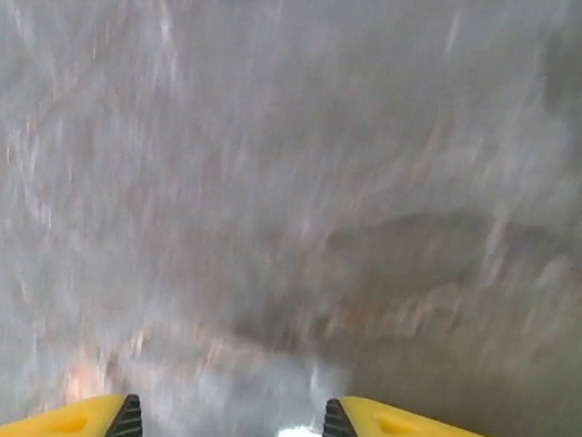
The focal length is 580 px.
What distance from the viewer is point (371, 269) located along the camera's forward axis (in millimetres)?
90

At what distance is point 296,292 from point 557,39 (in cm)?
5.2

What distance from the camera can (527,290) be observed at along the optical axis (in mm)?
80

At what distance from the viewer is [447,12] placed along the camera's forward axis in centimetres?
7.7

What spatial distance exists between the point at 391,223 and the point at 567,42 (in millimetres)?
32

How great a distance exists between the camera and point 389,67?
0.08 m

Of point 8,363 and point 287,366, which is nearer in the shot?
point 287,366

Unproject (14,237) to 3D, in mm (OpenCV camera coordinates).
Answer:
(-65, 4, 131)

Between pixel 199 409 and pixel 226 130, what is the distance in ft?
0.18

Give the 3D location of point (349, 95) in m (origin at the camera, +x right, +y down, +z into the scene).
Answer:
(0.008, -0.018, 0.086)

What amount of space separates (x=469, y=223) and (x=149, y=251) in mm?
60

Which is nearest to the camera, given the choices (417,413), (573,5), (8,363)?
(573,5)

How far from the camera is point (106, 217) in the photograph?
11.5 centimetres

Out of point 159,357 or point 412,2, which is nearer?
point 412,2

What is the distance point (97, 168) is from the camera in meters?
0.11

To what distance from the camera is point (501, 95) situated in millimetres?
76

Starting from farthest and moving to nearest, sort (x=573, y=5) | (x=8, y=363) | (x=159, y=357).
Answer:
1. (x=8, y=363)
2. (x=159, y=357)
3. (x=573, y=5)

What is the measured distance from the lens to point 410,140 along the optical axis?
0.08 meters

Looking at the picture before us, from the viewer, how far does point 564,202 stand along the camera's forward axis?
2.98 inches

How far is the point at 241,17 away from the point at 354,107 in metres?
0.02

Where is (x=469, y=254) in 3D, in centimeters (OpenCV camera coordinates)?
(2.4, 0.5, 8.3)

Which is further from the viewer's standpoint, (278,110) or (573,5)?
(278,110)

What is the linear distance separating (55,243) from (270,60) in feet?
0.22
